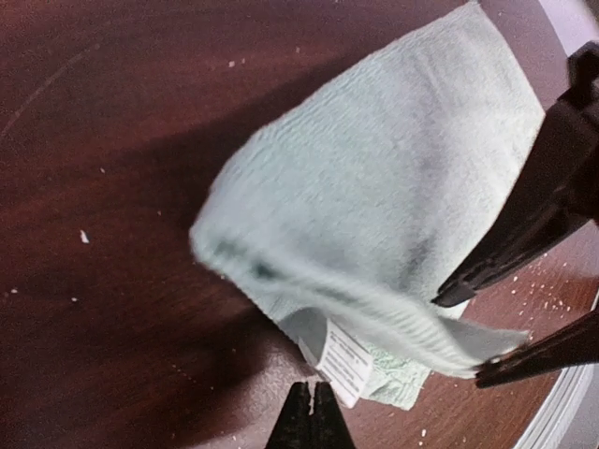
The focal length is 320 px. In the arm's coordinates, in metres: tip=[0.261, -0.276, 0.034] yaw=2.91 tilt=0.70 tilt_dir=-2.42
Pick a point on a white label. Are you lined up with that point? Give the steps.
White label: at (343, 365)
Going straight down, the gripper lands at: (282, 374)
Gap right in the image ≈ 0.010 m
Gap up in the image ≈ 0.011 m
Image right, in the arm's axes = (cos(yaw), sin(yaw)) = (cos(2.91), sin(2.91)) = (-0.973, 0.230)
Image up, in the arm's axes = (-sin(yaw), cos(yaw)) = (-0.230, -0.973)
Move = gap right × image right + gap up × image up = 0.010 × (-0.973, 0.230) + 0.011 × (-0.230, -0.973) = (-0.012, -0.008) m
Target = tip + move = (0.261, -0.276) + (-0.012, -0.008) = (0.249, -0.284) m
Length of the move = √((-0.012)² + (-0.008)²) = 0.014 m
Lined up (within 0.02 m)? 0.014 < 0.02, so yes
